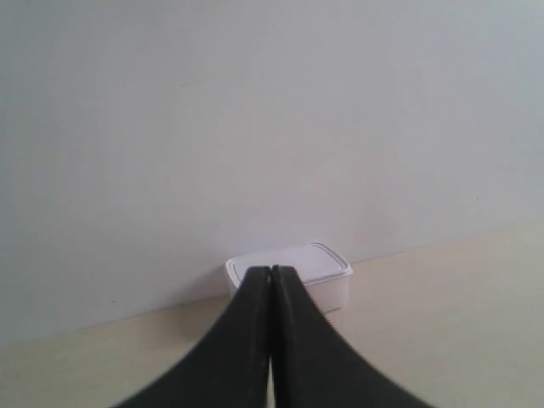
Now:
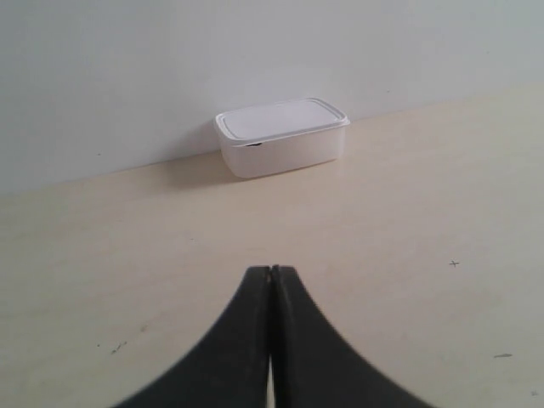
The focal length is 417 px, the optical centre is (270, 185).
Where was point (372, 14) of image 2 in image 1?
[367, 170]
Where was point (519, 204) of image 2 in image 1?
[524, 365]
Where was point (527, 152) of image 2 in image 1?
[526, 304]
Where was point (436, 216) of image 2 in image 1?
[444, 379]
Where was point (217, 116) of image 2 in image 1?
[227, 262]
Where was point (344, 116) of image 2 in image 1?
[347, 264]
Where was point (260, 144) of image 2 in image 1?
hidden
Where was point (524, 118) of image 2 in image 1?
[519, 264]
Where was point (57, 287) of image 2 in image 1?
out of view
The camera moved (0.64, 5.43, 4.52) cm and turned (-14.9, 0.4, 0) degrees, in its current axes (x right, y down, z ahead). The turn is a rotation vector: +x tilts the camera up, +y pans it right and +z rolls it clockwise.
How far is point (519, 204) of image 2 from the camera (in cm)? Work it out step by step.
In image 1: (524, 365)
Lens distortion: small
Corrected for the turn = (524, 365) rotated by (14.9, -0.4, 0) degrees = (502, 246)
Disparity in y = 246 - 204 = 42 px
Pixels from centre = 246 - 185 = 61 px
Depth = (focal length × move down - pixels from centre × move ahead) / disparity = (417 × 5.43 - 61 × 4.52) / 42 = (2264.31 - 275.72) / 42 = 1988.59 / 42 = 47.3 cm
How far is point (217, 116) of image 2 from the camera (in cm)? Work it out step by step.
In image 1: (227, 262)
Lens distortion: small
Corrected for the turn = (227, 262) rotated by (14.9, -0.4, 0) degrees = (225, 153)
Disparity in y = 153 - 116 = 37 px
Pixels from centre = 153 - 185 = -32 px
Depth = (focal length × move down - pixels from centre × move ahead) / disparity = (417 × 5.43 - (-32) × 4.52) / 37 = (2264.31 - (-144.64)) / 37 = 2408.95 / 37 = 65.1 cm
